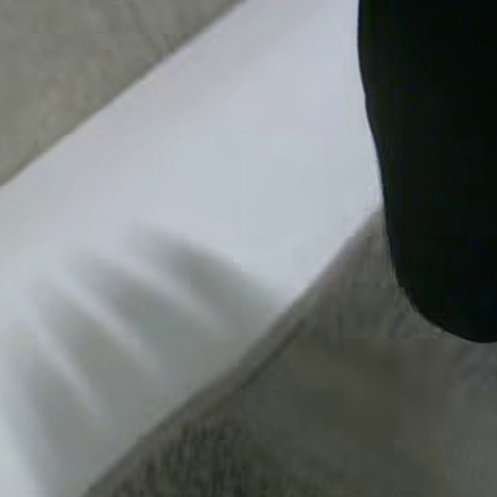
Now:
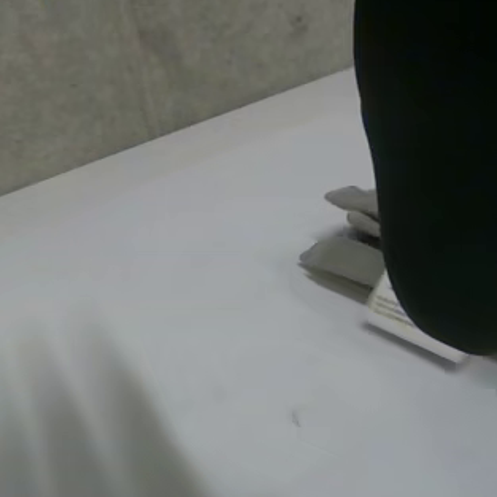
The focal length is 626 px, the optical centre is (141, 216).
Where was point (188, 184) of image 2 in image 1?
[256, 95]
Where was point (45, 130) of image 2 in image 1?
[31, 86]
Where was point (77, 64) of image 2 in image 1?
out of view
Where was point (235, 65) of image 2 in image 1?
out of view
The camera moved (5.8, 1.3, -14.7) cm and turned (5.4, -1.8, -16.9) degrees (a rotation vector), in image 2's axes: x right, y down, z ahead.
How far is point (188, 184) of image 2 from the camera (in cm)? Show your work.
Same point in image 1: (256, 95)
Lens distortion: small
Corrected for the turn = (256, 95) rotated by (-5.4, 1.8, 16.9) degrees = (296, 195)
Disparity in x = 296 - 188 = 108 px
Pixels from centre = 296 - 141 = 155 px
Depth = (focal length * move right - pixels from centre * move ahead) / disparity = (626 * 5.8 - 155 * (-14.7)) / 108 = (3630.8 - (-2278.5)) / 108 = 5909.3 / 108 = 54.7 cm
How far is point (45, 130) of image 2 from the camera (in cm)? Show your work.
Same point in image 1: (31, 86)
Lens distortion: small
Corrected for the turn = (31, 86) rotated by (-5.4, 1.8, 16.9) degrees = (86, 123)
Disparity in x = 86 - 45 = 41 px
Pixels from centre = 86 - 141 = -55 px
Depth = (focal length * move right - pixels from centre * move ahead) / disparity = (626 * 5.8 - (-55) * (-14.7)) / 41 = (3630.8 - 808.5) / 41 = 2822.3 / 41 = 68.8 cm
